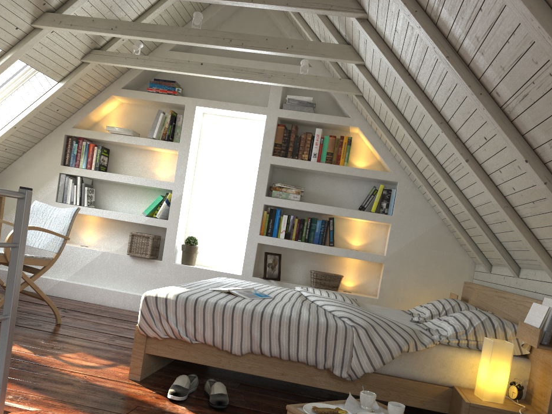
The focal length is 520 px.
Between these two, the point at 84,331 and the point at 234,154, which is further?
the point at 234,154

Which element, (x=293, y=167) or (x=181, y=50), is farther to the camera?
(x=181, y=50)

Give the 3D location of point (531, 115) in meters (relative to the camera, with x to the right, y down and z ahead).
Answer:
(0.81, -0.29, 1.67)

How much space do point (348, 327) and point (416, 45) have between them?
1222mm

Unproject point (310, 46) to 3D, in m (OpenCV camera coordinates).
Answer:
(0.20, -0.93, 3.15)

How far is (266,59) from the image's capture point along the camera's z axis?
4576mm

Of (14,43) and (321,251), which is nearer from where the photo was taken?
(14,43)

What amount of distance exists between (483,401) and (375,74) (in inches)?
73.6

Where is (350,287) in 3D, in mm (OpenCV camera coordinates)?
(626, 679, 4300)

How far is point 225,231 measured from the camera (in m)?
4.66

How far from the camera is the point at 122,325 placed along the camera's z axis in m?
3.63

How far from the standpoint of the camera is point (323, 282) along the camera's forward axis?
4.13 meters

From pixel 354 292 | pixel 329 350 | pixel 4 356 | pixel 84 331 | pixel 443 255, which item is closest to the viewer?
pixel 4 356

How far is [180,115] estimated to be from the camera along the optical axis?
446 centimetres

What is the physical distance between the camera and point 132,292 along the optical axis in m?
4.37

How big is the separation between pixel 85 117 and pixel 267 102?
1572mm

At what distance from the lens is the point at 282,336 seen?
7.50ft

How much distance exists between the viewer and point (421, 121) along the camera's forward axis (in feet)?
9.26

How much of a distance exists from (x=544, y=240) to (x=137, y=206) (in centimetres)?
339

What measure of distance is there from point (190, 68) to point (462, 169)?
6.98ft

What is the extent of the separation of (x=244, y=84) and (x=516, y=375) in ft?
10.7

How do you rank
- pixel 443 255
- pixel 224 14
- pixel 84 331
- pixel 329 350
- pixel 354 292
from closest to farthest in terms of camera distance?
pixel 329 350 → pixel 84 331 → pixel 443 255 → pixel 354 292 → pixel 224 14

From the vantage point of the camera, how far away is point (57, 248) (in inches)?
133
